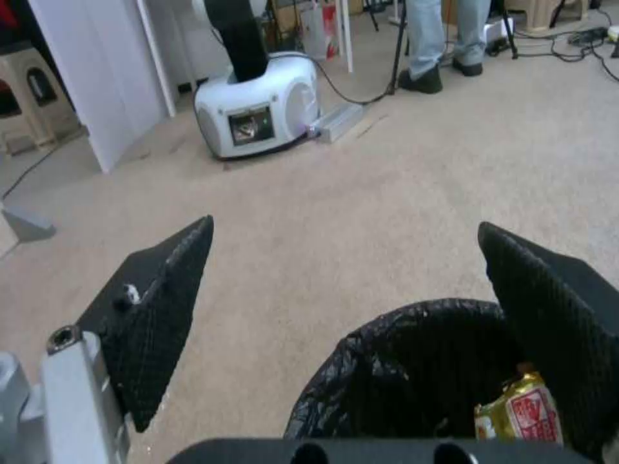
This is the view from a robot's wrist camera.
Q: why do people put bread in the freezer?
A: freezing it keeps it from going stale or moldy for much longer.
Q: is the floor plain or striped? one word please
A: plain
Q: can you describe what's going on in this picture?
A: a gripper with two dark fingers is held over a bin lined with a black bag, with a shiny gold and red item inside. behind it is a wide beige floor with a white rounded machine on it. someone in jeans and dark shoes is standing near the back, with cables and plastic stools around the edges.
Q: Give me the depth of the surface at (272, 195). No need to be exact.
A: Approx. 1035 mm
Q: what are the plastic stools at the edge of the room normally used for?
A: sitting on
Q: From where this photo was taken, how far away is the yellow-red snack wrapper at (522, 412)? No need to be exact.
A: Approx. 241 mm
